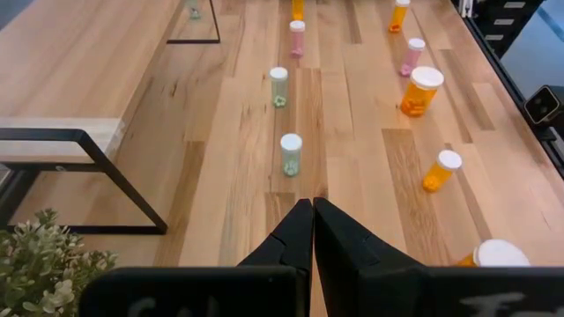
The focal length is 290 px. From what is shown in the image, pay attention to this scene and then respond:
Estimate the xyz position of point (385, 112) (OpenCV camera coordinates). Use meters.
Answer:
(0.163, -0.079, 0.461)

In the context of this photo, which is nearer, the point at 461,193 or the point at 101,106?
the point at 101,106

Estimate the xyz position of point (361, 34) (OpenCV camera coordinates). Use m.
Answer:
(0.159, -0.262, 0.588)

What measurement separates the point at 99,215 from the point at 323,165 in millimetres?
301

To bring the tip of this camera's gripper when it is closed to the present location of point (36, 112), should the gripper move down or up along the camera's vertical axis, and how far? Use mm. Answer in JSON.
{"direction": "up", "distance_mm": 64}

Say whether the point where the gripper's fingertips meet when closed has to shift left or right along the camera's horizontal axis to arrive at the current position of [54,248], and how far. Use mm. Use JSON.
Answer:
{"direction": "left", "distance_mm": 158}

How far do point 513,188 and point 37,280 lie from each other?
498 mm

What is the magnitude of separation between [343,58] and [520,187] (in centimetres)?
35.0

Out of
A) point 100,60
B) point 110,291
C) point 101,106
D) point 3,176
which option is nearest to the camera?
point 110,291

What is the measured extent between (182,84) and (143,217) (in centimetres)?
25.0

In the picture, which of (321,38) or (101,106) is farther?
(321,38)

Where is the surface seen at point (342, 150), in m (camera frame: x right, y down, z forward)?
(0.084, -0.016, 0.418)

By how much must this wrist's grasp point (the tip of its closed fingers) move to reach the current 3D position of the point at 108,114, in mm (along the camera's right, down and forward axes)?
(-172, -62, 151)

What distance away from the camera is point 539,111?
0.421m

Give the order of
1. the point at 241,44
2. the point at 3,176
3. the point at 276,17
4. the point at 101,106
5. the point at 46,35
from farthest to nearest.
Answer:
the point at 276,17 → the point at 241,44 → the point at 3,176 → the point at 46,35 → the point at 101,106

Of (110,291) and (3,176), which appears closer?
(110,291)

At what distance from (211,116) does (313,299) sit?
306 millimetres

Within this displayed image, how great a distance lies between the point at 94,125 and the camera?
25.2 centimetres

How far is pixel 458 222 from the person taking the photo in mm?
352

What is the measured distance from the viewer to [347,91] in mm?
491

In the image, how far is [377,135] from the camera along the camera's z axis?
43.4 centimetres

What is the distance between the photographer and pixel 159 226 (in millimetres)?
331

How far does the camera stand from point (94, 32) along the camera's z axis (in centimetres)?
33.6

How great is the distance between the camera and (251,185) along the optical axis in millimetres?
385

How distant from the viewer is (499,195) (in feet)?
1.222

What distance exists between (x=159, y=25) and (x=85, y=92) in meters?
0.127

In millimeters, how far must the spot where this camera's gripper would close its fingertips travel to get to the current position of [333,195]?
273
